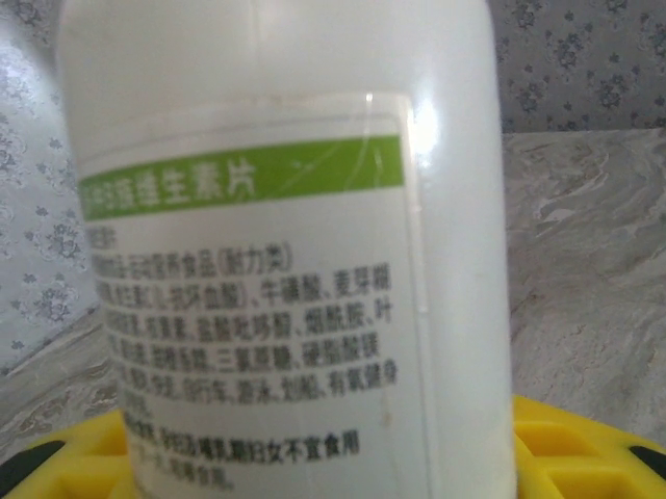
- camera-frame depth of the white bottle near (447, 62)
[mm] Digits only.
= 48
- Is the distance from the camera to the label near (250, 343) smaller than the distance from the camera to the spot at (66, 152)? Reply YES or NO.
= YES
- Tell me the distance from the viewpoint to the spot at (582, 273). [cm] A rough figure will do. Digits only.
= 36
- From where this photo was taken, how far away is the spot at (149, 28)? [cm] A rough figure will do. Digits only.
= 4
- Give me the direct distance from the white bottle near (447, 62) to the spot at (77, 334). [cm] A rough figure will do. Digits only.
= 61
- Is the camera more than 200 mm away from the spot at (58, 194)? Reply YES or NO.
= YES
